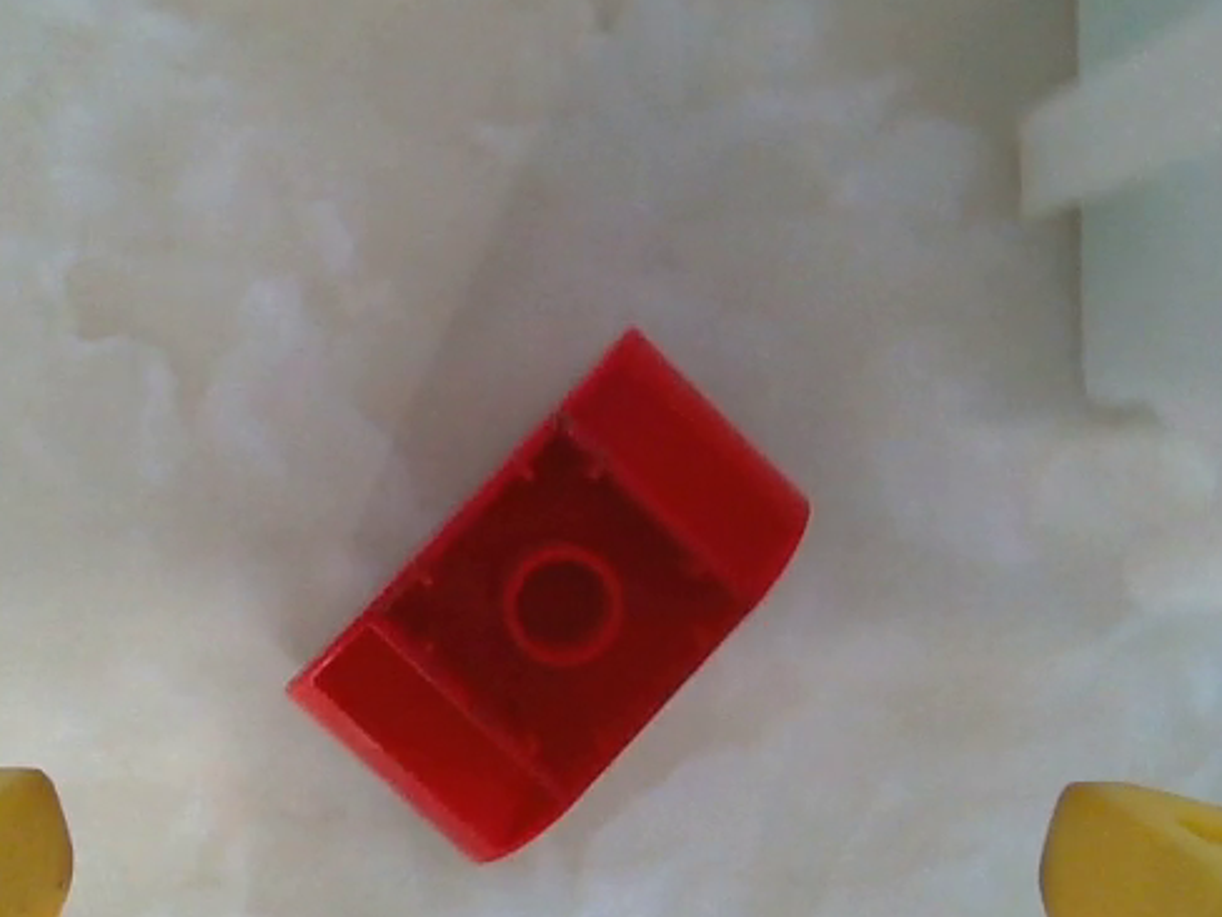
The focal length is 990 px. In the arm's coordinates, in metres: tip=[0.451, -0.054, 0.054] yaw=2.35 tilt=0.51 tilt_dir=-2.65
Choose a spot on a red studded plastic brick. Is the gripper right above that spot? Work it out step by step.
Red studded plastic brick: pixel (599, 567)
Where the gripper would land: (527, 773)
Error right in the image ≈ 0.008 m
Error up in the image ≈ 0.024 m
Image right, in the arm's axes = (cos(yaw), sin(yaw)) = (cos(2.35), sin(2.35)) = (-0.703, 0.711)
Image up, in the arm's axes = (-sin(yaw), cos(yaw)) = (-0.711, -0.703)
Move = error right · image right + error up · image up = 0.008 · (-0.703, 0.711) + 0.024 · (-0.711, -0.703) = (-0.023, -0.011) m
New position = tip + move = (0.451, -0.054) + (-0.023, -0.011) = (0.428, -0.065) m
Distance to move = √((-0.023)² + (-0.011)²) = 0.025 m
Lined up (within 0.02 m)? 0.025 ≥ 0.02, so no
